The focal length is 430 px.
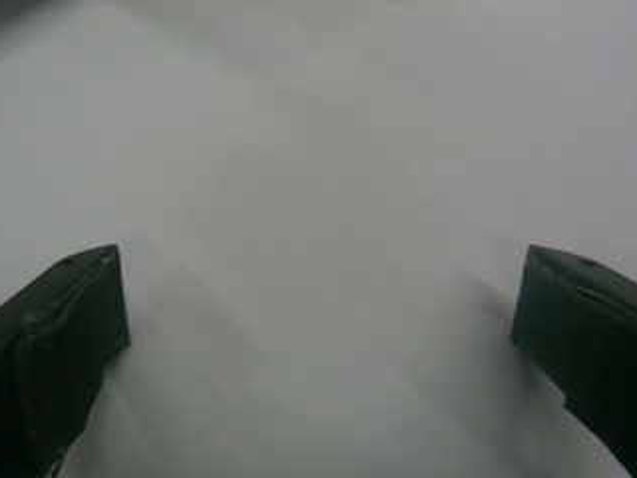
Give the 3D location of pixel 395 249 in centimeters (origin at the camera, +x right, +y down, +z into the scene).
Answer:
(2.1, 0.3, 12.4)

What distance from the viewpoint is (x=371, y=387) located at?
0.106 meters

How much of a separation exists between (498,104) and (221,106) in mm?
93

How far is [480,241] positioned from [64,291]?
10.6cm

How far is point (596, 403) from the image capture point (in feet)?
0.230

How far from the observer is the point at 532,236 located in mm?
130

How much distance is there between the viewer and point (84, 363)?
70 mm

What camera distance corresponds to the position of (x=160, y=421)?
0.097 m

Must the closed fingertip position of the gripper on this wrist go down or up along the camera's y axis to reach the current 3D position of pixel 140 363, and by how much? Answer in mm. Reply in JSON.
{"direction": "down", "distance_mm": 22}

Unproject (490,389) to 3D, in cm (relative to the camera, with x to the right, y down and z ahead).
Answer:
(4.2, 3.7, 10.9)

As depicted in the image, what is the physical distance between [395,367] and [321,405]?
0.068 feet

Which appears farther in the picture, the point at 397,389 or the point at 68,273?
the point at 397,389

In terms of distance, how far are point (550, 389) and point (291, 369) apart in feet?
0.191

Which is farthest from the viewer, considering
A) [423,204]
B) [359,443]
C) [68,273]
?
[423,204]

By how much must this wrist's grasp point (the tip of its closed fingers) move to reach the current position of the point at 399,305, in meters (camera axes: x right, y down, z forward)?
(0.022, 0.011, 0.004)

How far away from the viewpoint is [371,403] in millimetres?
105

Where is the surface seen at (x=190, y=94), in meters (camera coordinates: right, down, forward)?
(-0.043, -0.048, 0.141)

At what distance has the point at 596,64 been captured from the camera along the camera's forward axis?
0.162 metres

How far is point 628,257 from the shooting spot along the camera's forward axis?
0.129m

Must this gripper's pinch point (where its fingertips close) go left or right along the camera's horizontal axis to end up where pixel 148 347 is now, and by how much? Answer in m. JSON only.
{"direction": "left", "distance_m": 0.039}

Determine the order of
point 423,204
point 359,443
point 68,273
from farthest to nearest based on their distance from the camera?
point 423,204
point 359,443
point 68,273

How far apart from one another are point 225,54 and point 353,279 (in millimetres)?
93

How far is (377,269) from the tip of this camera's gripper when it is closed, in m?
0.019

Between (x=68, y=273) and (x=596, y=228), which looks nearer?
(x=68, y=273)

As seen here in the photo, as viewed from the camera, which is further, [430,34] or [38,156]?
[430,34]

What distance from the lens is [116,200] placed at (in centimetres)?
12.2

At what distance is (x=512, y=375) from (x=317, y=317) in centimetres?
4.8
